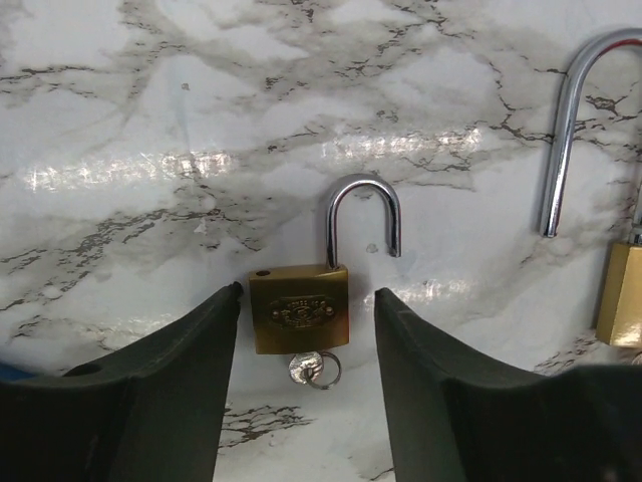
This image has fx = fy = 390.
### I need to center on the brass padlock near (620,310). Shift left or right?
right

